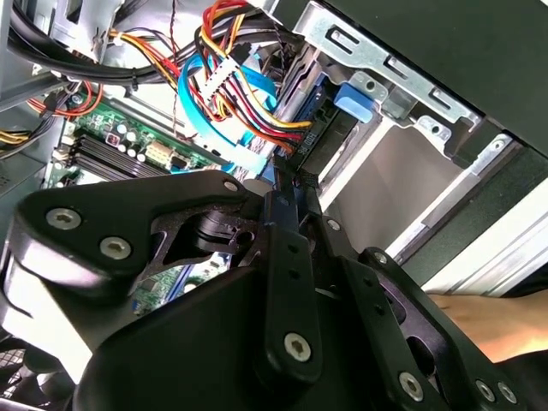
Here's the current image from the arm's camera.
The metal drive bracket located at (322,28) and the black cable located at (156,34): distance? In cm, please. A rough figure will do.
18
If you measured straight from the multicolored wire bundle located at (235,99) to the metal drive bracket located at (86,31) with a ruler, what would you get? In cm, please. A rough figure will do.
16
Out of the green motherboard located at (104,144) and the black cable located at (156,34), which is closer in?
black cable
